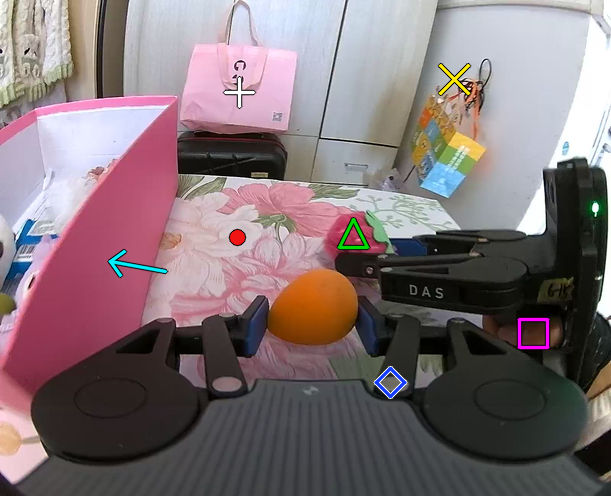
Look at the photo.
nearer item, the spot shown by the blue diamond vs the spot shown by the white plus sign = the spot shown by the blue diamond
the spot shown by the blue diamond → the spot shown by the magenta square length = 125 mm
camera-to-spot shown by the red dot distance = 259 mm
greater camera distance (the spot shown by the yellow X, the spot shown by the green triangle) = the spot shown by the yellow X
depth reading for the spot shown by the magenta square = 117 mm
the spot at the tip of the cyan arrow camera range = 119 mm
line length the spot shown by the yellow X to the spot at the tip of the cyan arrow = 985 mm
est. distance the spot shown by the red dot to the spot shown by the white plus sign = 606 mm
